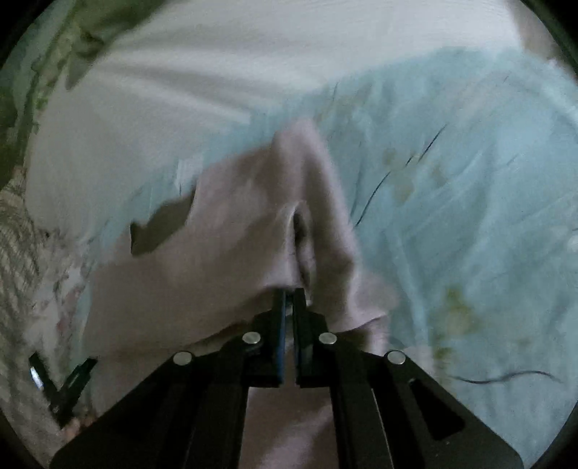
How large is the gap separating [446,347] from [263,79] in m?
0.378

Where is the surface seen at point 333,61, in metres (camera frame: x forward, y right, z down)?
(0.259, 0.073, -0.272)

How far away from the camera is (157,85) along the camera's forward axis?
245 mm

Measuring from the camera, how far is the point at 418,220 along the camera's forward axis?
13.9 cm

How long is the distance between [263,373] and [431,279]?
11.4cm

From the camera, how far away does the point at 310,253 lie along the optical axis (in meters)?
0.156

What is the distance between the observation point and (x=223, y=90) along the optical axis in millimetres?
280

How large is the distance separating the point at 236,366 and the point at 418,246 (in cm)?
13.1

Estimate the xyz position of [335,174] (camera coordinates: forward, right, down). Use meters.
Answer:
(0.192, 0.044, -0.057)

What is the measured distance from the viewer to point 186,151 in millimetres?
346

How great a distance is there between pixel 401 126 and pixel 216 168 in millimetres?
238

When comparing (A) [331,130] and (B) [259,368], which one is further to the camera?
(A) [331,130]

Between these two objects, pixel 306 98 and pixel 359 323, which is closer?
pixel 359 323

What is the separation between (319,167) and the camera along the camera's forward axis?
7.54 inches

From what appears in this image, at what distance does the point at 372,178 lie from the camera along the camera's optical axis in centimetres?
17.3

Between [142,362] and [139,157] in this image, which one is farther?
[139,157]

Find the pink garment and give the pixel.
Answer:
(224,252)

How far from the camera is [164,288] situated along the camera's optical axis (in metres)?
0.208
